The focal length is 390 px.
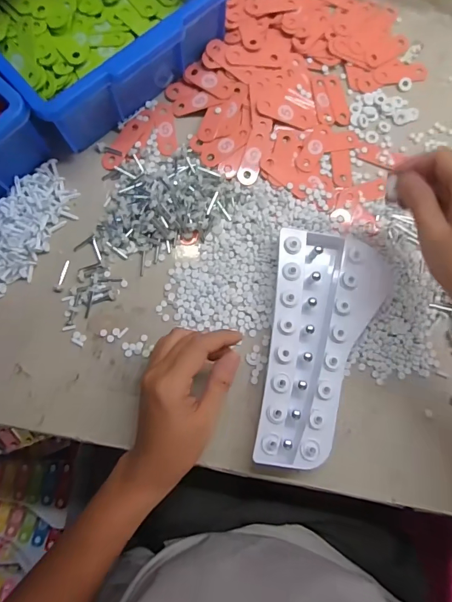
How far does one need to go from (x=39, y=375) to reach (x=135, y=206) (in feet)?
0.669

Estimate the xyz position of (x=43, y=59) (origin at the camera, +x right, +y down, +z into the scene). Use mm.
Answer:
(-202, -267, 406)

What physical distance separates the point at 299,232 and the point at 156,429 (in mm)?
233

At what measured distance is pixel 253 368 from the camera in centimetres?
40.8

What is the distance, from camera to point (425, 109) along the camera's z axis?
0.467 meters

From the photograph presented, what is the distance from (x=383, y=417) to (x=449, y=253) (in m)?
0.190

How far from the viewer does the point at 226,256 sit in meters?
0.426

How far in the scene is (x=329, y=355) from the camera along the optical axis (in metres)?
0.381

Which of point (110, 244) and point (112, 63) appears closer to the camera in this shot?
point (112, 63)

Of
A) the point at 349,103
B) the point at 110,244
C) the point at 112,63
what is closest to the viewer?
the point at 112,63

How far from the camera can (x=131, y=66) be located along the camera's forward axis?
362mm

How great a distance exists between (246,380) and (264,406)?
4.1cm

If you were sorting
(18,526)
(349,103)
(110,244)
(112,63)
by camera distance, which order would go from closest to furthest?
(112,63), (110,244), (349,103), (18,526)

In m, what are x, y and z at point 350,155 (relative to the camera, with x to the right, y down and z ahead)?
(0.148, -0.173, 0.452)

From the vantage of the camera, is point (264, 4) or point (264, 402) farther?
point (264, 4)

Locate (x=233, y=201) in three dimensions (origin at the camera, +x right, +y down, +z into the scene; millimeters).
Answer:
(8, -114, 432)

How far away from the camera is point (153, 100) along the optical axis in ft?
1.480

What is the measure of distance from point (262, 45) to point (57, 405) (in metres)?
0.463

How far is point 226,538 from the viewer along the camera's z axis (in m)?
0.411

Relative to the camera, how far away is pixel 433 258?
30.9cm

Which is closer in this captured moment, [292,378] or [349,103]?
[292,378]

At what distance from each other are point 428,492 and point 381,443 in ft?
0.206

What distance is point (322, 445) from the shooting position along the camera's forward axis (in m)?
0.370
